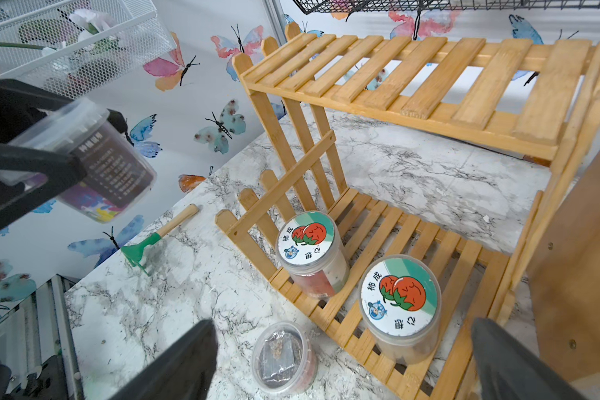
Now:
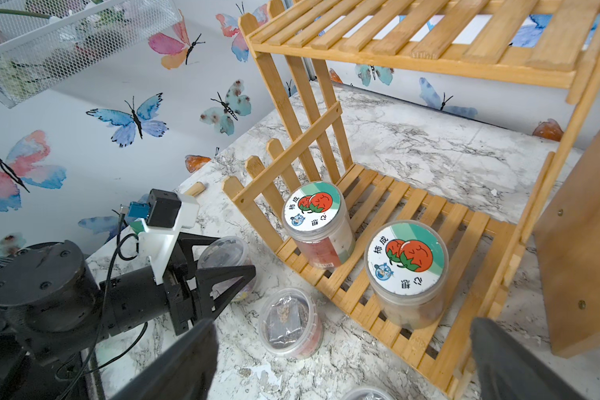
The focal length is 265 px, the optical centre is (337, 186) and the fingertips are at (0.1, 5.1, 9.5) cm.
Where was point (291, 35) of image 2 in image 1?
[284, 77]
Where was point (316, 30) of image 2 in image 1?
[309, 73]
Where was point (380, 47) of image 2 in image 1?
[370, 102]
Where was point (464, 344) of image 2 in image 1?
[457, 382]
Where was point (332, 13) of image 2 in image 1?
[325, 55]
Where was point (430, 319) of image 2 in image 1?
[424, 353]
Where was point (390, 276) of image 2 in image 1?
[384, 315]
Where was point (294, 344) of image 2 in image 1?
[288, 383]
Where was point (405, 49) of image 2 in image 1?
[395, 105]
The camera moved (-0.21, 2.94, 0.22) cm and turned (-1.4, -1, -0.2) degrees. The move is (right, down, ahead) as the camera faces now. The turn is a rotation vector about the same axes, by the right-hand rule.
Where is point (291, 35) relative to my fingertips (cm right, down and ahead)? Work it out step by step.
Match in image 1: (284, 77)
Lens distortion: small, but non-square pixels can throw off triangulation
Depth ≈ 25.3 cm
Right of the camera ≈ -4.4 cm
Down from the camera ≈ -13.4 cm
From the fingertips = (right, down, depth) - fingertips = (-4.4, -13.4, 25.3) - (0.1, 5.1, 9.5) = (-4.5, -18.5, 15.8) cm
If I closed now, would that point be between the fingertips? no
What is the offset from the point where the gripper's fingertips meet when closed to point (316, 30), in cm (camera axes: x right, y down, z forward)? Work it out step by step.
Match in image 1: (309, 73)
Lens distortion: small, but non-square pixels can throw off triangulation
Depth ≈ 23.9 cm
Right of the camera ≈ -1.9 cm
Down from the camera ≈ -13.1 cm
From the fingertips = (right, down, depth) - fingertips = (-1.9, -13.1, 23.9) - (0.1, 5.1, 9.5) = (-2.0, -18.2, 14.4) cm
If I closed now, would that point be between the fingertips? no
